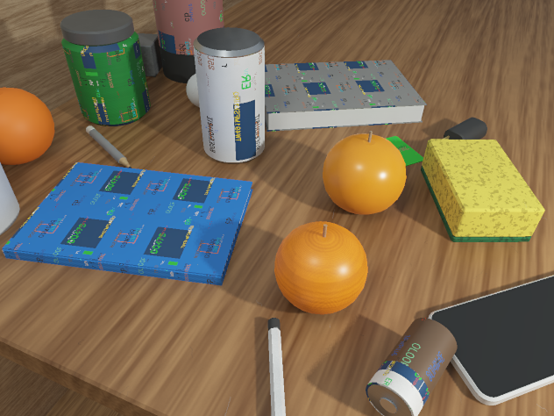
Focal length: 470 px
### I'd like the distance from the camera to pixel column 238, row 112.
Estimated at 449 mm.

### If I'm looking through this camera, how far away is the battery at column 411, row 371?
That's 276 mm.

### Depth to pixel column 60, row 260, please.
378 mm from the camera.

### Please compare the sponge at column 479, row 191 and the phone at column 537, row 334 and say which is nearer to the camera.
The phone is closer to the camera.

